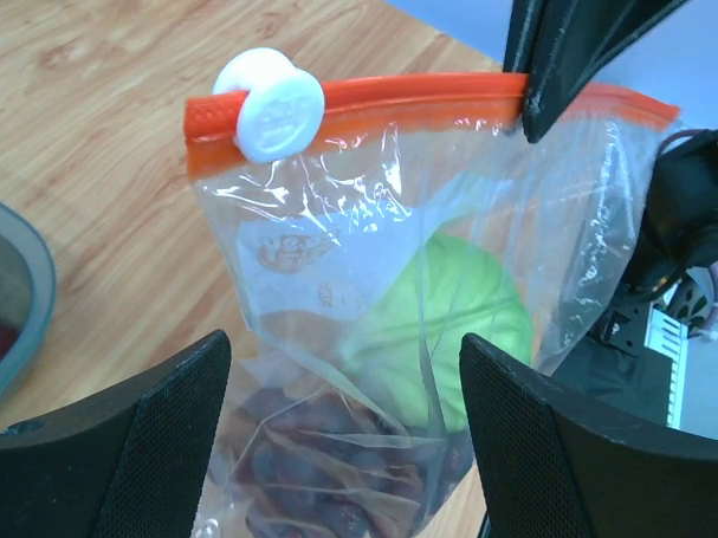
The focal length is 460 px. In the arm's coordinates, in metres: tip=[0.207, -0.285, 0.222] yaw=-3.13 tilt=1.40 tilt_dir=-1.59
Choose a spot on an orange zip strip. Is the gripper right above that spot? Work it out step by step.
Orange zip strip: at (440, 101)
Where the gripper would land: (294, 465)
Offset right in the picture: about 0.008 m
Offset up in the picture: about 0.029 m
Picture right, in the arm's axes = (cos(yaw), sin(yaw)) = (cos(-3.13), sin(-3.13)) = (-1.000, -0.012)
Picture up, in the arm's axes = (-sin(yaw), cos(yaw)) = (0.012, -1.000)
Move = offset right * picture right + offset up * picture up = 0.008 * (-1.000, -0.012) + 0.029 * (0.012, -1.000) = (-0.008, -0.029) m
Goal = tip + move = (0.207, -0.285) + (-0.008, -0.029) = (0.199, -0.314) m
Distance to move = sqrt((-0.008)^2 + (-0.029)^2) = 0.030 m
Lined up (within 0.02 m)? 0.030 >= 0.02, so no
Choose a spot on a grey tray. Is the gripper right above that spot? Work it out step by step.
Grey tray: at (17, 289)
Where the gripper would land: (294, 465)
Offset right in the picture: about -0.216 m
Offset up in the picture: about 0.114 m
Picture right, in the arm's axes = (cos(yaw), sin(yaw)) = (cos(-3.13), sin(-3.13)) = (-1.000, -0.012)
Picture up, in the arm's axes = (-sin(yaw), cos(yaw)) = (0.012, -1.000)
Move = offset right * picture right + offset up * picture up = -0.216 * (-1.000, -0.012) + 0.114 * (0.012, -1.000) = (0.217, -0.111) m
Goal = tip + move = (0.207, -0.285) + (0.217, -0.111) = (0.424, -0.396) m
Distance to move = sqrt(0.217^2 + (-0.111)^2) = 0.244 m
Lined up (within 0.02 m)? 0.244 >= 0.02, so no
